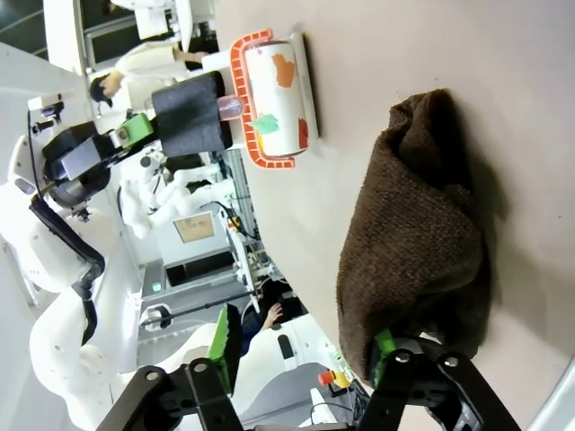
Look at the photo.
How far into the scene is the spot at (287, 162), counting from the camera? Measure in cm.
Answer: The depth is 33.2 centimetres.
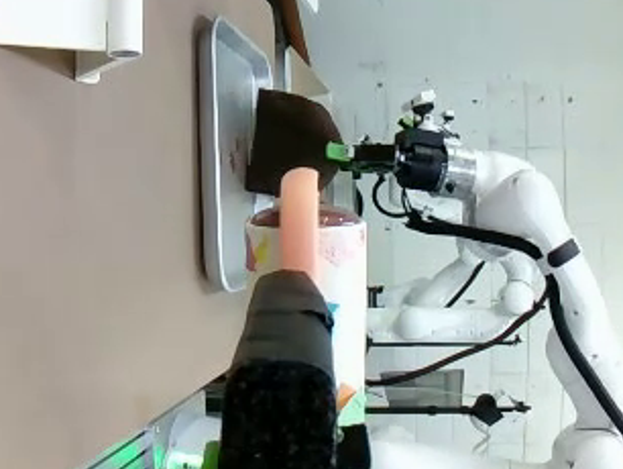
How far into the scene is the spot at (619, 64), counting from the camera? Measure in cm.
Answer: The depth is 364.6 centimetres.
